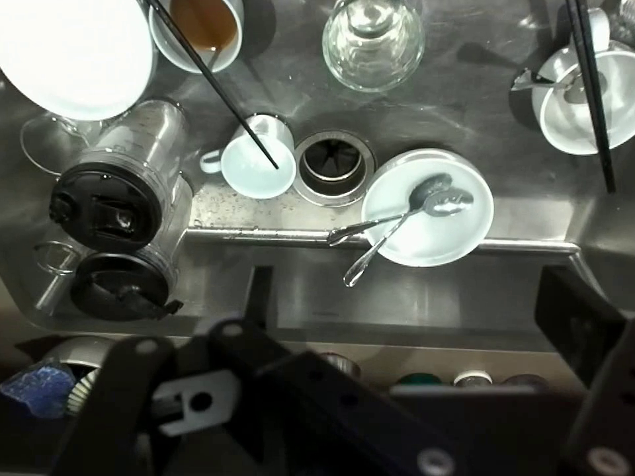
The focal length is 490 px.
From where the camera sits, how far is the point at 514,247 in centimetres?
69.8

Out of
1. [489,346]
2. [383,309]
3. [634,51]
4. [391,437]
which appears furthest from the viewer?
[383,309]

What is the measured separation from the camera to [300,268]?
0.688 meters

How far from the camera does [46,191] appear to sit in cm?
59.2

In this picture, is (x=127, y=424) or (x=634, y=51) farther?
(x=634, y=51)

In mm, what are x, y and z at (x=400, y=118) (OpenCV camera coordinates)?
(98, -141, 573)

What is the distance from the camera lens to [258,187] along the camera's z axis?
1.957ft

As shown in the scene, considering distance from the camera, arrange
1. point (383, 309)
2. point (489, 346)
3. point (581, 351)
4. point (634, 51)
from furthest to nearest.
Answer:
1. point (383, 309)
2. point (489, 346)
3. point (634, 51)
4. point (581, 351)

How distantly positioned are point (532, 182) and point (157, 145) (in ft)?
1.503

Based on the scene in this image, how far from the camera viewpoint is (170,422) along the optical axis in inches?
4.39

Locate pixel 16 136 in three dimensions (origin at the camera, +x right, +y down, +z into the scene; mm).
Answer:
(-337, -114, 547)

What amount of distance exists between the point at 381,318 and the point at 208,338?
53.7 centimetres

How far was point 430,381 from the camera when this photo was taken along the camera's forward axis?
0.607 m

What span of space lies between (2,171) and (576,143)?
0.627 metres

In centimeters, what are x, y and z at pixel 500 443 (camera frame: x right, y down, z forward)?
(3.1, 3.5, 8.3)

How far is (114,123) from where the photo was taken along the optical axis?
21.16 inches

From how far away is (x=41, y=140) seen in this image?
1.860 feet

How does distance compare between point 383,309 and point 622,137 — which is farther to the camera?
point 383,309

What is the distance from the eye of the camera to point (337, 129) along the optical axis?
585 millimetres

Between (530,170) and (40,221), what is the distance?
0.603 metres

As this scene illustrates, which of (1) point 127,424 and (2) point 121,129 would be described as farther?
(2) point 121,129

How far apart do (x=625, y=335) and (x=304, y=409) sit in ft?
0.267

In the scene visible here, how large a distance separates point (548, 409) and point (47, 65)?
0.531m
